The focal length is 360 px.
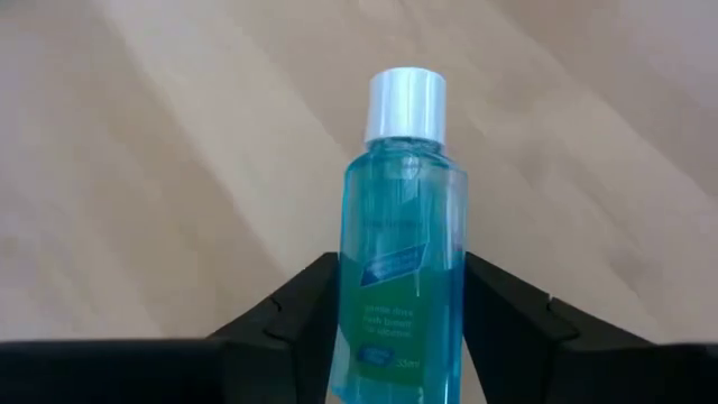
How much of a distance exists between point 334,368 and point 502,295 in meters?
0.047

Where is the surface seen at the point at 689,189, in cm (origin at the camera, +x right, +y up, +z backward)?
(12.2, 0.5, -13.2)

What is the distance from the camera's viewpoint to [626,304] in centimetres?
12.3

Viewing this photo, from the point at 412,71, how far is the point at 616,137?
0.096 metres

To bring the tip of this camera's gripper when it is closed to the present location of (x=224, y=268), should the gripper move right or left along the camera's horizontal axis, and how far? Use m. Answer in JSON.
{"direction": "left", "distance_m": 0.061}

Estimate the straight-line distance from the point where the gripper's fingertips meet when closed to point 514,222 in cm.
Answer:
5.2

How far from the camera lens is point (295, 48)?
156 millimetres

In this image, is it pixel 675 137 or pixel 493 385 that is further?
pixel 675 137

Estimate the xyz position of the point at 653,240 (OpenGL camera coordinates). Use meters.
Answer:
(0.105, -0.013, -0.128)

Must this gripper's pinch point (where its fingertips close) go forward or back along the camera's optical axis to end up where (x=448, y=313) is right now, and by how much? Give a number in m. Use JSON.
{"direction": "back", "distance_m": 0.018}

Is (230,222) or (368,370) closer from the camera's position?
(368,370)

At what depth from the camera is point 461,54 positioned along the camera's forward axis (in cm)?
15.1

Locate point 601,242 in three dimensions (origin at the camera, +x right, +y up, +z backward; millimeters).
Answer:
(87, -14, -128)

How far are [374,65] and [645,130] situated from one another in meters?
0.110

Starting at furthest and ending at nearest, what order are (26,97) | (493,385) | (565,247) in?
(26,97) > (565,247) > (493,385)

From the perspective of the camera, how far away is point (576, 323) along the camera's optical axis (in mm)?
63

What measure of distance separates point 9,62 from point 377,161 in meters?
0.184

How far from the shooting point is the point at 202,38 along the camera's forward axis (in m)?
0.160

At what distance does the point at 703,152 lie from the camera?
0.444 feet

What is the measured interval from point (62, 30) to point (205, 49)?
0.231 ft

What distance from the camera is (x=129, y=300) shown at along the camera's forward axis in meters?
0.131

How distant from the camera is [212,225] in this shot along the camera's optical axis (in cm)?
13.7

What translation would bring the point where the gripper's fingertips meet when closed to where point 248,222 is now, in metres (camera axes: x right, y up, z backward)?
(-0.053, 0.011, -0.027)

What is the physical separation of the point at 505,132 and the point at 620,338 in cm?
9.8

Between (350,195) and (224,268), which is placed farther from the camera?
(224,268)

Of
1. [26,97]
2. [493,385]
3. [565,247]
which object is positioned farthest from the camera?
[26,97]

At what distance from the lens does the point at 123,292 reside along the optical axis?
13.2 centimetres
